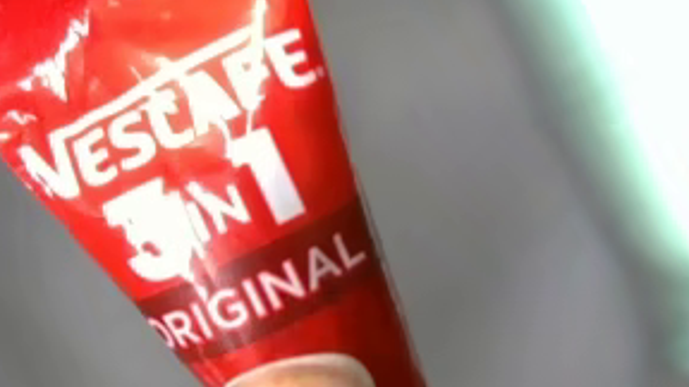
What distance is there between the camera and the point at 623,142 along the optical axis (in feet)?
0.58

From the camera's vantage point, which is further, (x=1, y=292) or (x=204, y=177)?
(x=1, y=292)

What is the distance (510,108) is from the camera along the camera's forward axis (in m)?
0.18

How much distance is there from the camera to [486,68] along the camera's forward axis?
0.18 m

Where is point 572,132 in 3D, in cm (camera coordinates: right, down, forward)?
(5.3, -1.4, 17.8)

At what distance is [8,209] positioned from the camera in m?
0.19

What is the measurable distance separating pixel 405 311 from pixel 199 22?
13.9 cm

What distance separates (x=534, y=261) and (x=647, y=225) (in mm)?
28

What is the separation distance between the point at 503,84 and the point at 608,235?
0.146ft

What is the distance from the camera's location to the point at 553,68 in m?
0.17

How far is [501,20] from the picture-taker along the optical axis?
6.85 inches

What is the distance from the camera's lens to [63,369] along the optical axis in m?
0.19

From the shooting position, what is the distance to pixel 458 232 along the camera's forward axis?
0.18 meters

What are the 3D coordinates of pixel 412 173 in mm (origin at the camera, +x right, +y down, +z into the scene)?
(16, -4, 182)

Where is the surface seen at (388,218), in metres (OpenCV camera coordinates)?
(0.011, 0.006, 0.184)

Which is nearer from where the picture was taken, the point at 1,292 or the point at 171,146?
the point at 171,146

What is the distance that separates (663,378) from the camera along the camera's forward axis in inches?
7.40

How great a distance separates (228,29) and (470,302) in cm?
14.1

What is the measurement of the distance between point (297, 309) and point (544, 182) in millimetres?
132
